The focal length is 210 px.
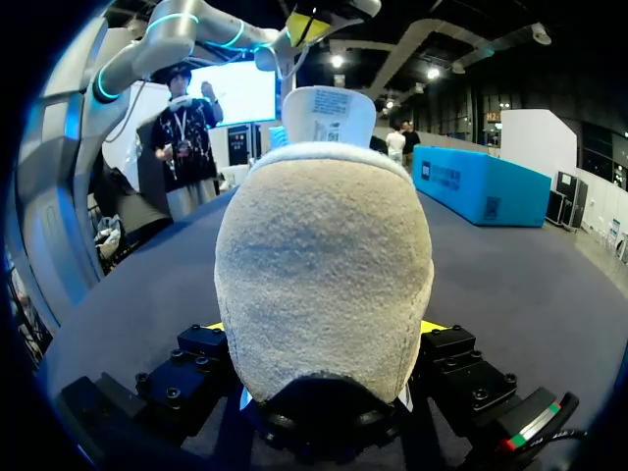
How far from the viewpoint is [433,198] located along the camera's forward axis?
0.504 meters

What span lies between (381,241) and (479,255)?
26.3 centimetres

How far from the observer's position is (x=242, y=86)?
52.80 inches

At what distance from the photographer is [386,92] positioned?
5460 mm

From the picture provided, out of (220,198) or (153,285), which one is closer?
(153,285)

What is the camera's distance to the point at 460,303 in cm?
15.7

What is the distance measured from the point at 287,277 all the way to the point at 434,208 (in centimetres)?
45.6

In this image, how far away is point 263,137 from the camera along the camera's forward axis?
13.367 feet

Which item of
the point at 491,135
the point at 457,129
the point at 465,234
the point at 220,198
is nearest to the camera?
the point at 465,234

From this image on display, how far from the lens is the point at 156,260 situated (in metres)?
0.228

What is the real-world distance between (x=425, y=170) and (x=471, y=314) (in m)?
0.503

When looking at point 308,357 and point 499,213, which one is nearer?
point 308,357

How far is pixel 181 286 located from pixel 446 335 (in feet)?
0.788

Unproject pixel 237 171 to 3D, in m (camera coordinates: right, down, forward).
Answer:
(-1.850, -1.448, 3.813)

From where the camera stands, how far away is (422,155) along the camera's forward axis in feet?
1.772

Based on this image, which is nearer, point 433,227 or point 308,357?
point 308,357

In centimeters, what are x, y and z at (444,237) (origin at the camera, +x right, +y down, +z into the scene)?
(18.2, -0.5, 28.4)

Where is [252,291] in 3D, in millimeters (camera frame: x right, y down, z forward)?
(-21, 14, 55)

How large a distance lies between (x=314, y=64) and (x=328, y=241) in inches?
279.52

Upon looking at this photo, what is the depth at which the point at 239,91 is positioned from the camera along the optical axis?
1.356 m

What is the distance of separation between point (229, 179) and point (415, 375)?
14.672 ft

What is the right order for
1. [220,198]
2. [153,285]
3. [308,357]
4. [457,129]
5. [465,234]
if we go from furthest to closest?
[457,129] > [220,198] > [465,234] > [153,285] > [308,357]

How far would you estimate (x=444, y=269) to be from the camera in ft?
0.683
